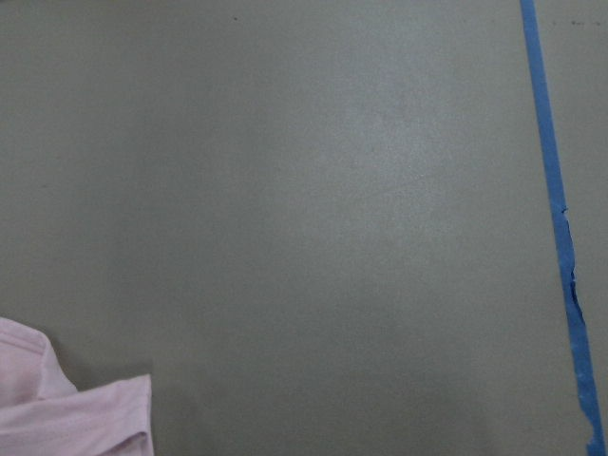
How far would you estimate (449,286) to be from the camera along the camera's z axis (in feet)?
0.85

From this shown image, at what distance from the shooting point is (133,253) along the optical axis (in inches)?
10.62

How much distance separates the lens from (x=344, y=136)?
0.29 m

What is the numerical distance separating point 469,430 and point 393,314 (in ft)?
0.23

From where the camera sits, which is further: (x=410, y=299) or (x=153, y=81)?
(x=153, y=81)

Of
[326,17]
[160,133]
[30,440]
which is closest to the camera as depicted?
[30,440]

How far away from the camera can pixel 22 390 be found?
0.802 feet

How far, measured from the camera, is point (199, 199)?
0.28m

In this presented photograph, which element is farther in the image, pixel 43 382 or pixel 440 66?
pixel 440 66

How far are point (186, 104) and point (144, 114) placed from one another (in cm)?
2.9

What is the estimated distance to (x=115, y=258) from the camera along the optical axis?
0.882 feet

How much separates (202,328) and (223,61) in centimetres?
18.7

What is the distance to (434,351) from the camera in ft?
0.81

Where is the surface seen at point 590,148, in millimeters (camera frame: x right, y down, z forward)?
(187, -51, 288)

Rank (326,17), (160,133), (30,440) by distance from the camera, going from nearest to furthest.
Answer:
(30,440) → (160,133) → (326,17)

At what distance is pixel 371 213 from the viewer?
276mm

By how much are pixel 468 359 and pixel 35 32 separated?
14.71 inches

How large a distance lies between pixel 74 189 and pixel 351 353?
0.20m

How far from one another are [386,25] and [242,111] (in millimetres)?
125

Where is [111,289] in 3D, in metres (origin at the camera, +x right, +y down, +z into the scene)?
(-0.116, 0.038, 0.263)

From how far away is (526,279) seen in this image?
0.26m

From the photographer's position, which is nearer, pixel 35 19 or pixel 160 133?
pixel 160 133

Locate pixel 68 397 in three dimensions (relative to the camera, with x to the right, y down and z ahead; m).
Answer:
(-0.130, 0.094, 0.241)
